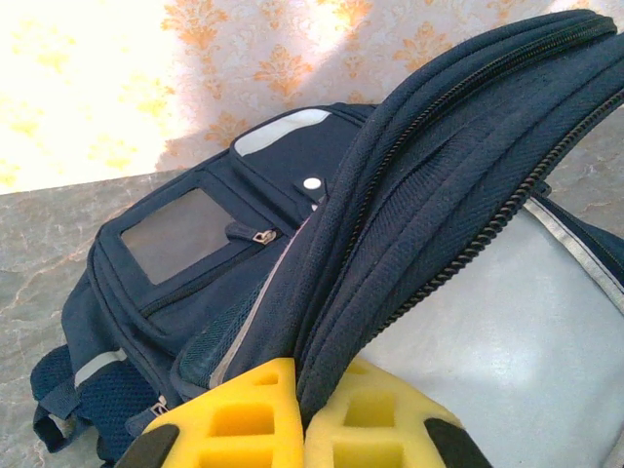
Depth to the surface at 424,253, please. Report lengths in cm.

6.4 centimetres or so.

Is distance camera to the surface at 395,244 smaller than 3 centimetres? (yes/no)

No.

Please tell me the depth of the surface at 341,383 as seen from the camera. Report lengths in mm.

Roughly 75 millimetres.

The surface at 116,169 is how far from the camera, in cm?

46.1 centimetres from the camera.

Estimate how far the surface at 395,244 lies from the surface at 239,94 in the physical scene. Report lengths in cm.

Straight line: 37.7 centimetres.

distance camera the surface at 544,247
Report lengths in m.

0.275 metres from the camera.

